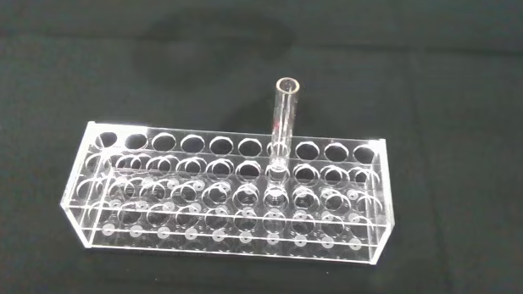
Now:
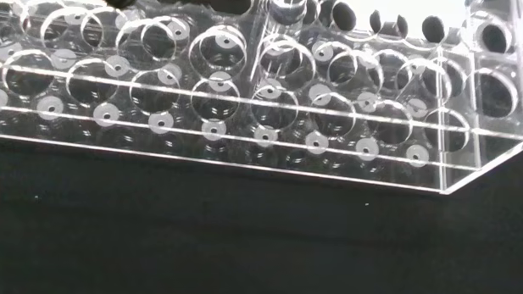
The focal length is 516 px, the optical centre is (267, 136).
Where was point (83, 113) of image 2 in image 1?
[181, 231]
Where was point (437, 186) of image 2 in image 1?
[368, 260]
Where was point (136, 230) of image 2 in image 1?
[208, 291]
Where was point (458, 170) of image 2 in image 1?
[373, 248]
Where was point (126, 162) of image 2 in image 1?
[202, 256]
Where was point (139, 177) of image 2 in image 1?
[208, 264]
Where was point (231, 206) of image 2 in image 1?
[257, 276]
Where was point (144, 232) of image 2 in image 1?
[213, 292]
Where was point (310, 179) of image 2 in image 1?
[298, 259]
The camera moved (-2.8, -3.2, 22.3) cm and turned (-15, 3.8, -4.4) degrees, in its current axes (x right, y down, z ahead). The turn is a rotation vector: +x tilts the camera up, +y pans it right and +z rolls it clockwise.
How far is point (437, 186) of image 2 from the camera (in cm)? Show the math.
In image 1: (368, 260)
Lens distortion: small
Corrected for the turn = (368, 260) rotated by (15, -3.8, 4.4) degrees = (326, 128)
Disparity in x = 326 - 437 = -111 px
Pixels from centre = 326 - 267 = 59 px
Depth = (focal length × move right - pixels from centre × move ahead) / disparity = (516 × (-2.8) - 59 × 22.3) / (-111) = (-1444.8 - 1315.7) / (-111) = -2760.5 / (-111) = 24.9 cm
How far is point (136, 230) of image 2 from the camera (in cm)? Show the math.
In image 1: (208, 291)
Lens distortion: small
Corrected for the turn = (208, 291) rotated by (15, -3.8, 4.4) degrees = (170, 146)
Disparity in y = 146 - 230 = -84 px
Pixels from centre = 146 - 136 = 10 px
Depth = (focal length × move down - pixels from centre × move ahead) / disparity = (516 × (-3.2) - 10 × 22.3) / (-84) = (-1651.2 - 223) / (-84) = -1874.2 / (-84) = 22.3 cm
